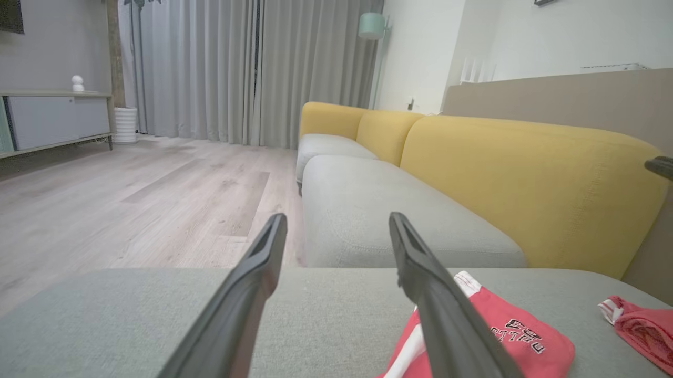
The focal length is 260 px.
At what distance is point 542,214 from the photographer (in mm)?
694

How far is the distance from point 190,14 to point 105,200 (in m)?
2.723

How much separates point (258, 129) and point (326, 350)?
3522 mm

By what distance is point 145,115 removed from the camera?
10.307ft

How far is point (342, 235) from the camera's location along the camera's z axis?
619 mm

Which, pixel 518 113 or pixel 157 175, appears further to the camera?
pixel 157 175

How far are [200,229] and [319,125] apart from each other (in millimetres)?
1839

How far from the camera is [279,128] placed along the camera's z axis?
11.427ft

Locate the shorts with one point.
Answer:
(504, 336)

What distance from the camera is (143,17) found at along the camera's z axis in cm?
281.5

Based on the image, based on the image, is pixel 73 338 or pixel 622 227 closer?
pixel 73 338

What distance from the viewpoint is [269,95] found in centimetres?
333.1

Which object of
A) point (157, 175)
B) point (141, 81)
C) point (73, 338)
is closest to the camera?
point (73, 338)

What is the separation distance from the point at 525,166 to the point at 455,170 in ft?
1.121

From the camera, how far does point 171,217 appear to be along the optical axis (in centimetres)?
126.6

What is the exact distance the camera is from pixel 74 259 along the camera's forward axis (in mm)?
873

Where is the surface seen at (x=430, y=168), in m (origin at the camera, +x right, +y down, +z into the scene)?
(0.473, -0.160, 1.289)

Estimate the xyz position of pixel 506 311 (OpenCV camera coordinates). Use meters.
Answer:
(0.218, 0.143, 0.323)
